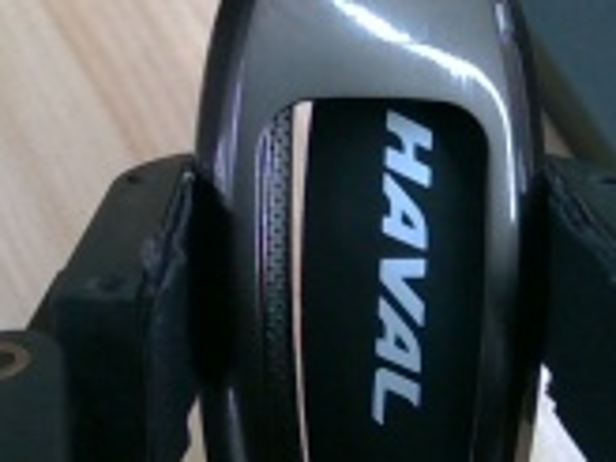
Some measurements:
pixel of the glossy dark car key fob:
x=366, y=268
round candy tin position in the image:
No round candy tin visible
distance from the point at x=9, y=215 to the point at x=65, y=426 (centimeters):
18.7
